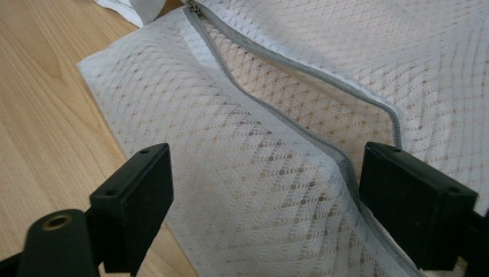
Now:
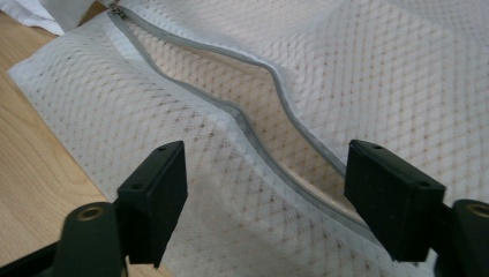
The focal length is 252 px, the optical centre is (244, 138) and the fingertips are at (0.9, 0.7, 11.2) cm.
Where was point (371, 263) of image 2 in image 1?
out of view
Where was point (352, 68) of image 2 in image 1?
[482, 119]
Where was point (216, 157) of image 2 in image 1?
[304, 197]
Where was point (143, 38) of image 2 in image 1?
[221, 43]
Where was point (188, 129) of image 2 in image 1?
[273, 158]
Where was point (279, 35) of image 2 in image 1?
[376, 59]
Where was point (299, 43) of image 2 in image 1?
[414, 77]
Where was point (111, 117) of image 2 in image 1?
[181, 127]
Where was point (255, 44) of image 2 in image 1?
[348, 66]
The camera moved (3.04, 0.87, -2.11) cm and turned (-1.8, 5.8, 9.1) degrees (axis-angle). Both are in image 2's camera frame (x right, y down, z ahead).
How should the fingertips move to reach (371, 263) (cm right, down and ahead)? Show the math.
In image 1: out of view, so can't triangulate
Depth by eye ≈ 10.8 cm
Right of the camera = (x − centre x) × depth ÷ focal length = (371 − 244) × 10.8 ÷ 252 = 5.4 cm
Down from the camera = (y − centre y) × depth ÷ focal length = (263 − 138) × 10.8 ÷ 252 = 5.4 cm
From the fingertips = (right, down, depth) − fingertips = (5.4, 5.4, 10.8) − (0.9, 0.7, 11.2) = (4.5, 4.7, -0.4) cm
Is that point where the fingertips would close? no
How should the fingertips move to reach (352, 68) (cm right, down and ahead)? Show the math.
In image 1: (482, 119)
Lens distortion: small
Without the rotation = (482, 119) rotated by (1.8, -5.8, -9.1) degrees = (433, 80)
Parallax in x = 433 − 352 = 81 px
Pixels from centre = 433 − 244 = 189 px
Depth = (focal length × move right − pixels from centre × move ahead) ÷ parallax = (252 × 3.04 − 189 × (-2.11)) ÷ 81 = (766.08 − (-398.79)) ÷ 81 = 1164.87 ÷ 81 = 14.4 cm
Right of the camera = (x − centre x) × depth ÷ focal length = (352 − 244) × 14.4 ÷ 252 = 6.2 cm
Down from the camera = (y − centre y) × depth ÷ focal length = (68 − 138) × 14.4 ÷ 252 = -4.0 cm
From the fingertips = (right, down, depth) − fingertips = (6.2, -4.0, 14.4) − (0.9, 0.7, 11.2) = (5.3, -4.7, 3.2) cm
Is that point where the fingertips would close? no
